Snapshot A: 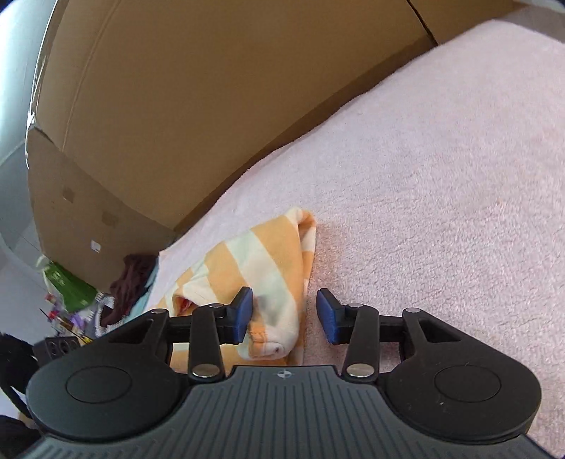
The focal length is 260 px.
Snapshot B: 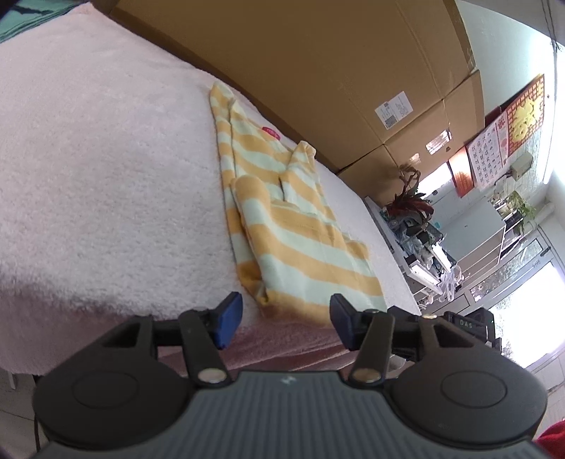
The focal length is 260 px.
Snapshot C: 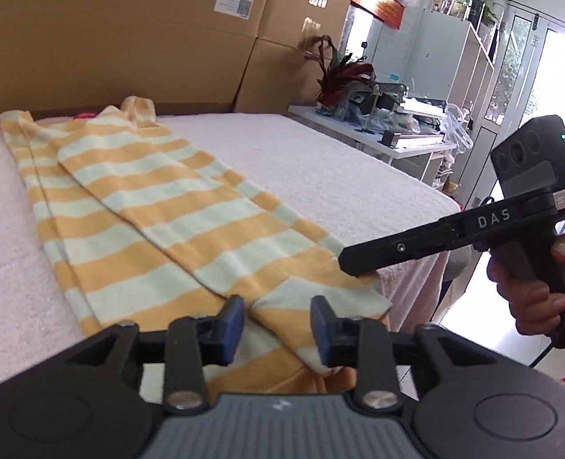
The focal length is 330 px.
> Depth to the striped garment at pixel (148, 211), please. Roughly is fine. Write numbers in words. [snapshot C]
Twenty-three centimetres.
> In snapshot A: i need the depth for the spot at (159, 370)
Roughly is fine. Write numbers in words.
Five centimetres.
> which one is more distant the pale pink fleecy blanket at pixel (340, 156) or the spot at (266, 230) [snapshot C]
The pale pink fleecy blanket at pixel (340, 156).
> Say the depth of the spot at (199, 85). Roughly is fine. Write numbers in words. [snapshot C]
Fifty-four centimetres.
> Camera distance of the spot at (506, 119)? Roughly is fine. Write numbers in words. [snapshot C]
One hundred eighty centimetres.
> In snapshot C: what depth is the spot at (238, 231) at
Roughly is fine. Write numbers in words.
Twenty-four centimetres.
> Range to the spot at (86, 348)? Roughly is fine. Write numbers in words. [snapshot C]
Seven centimetres.
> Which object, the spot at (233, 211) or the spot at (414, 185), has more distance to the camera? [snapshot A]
The spot at (233, 211).
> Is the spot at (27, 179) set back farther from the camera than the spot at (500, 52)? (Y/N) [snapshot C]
N.
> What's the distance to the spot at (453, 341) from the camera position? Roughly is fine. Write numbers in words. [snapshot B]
Seven centimetres.
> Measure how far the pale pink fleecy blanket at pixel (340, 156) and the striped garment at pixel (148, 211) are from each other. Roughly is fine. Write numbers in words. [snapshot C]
Thirty-four centimetres.
